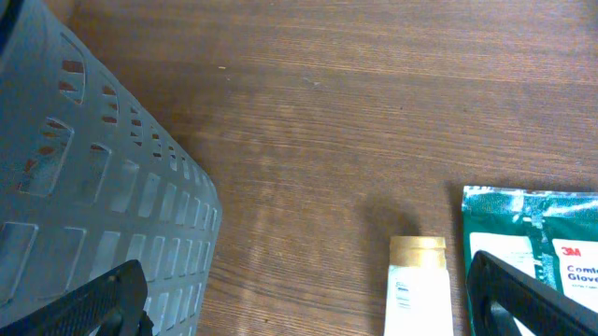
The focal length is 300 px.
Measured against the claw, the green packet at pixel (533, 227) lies right.
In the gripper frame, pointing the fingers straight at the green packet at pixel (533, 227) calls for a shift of 22 cm to the right and 10 cm down.
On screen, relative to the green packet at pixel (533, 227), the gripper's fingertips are lower.
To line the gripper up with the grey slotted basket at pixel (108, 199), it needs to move 9 cm to the left.
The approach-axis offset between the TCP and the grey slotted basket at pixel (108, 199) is 5 cm.
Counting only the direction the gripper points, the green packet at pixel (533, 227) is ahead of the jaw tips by 16 cm.
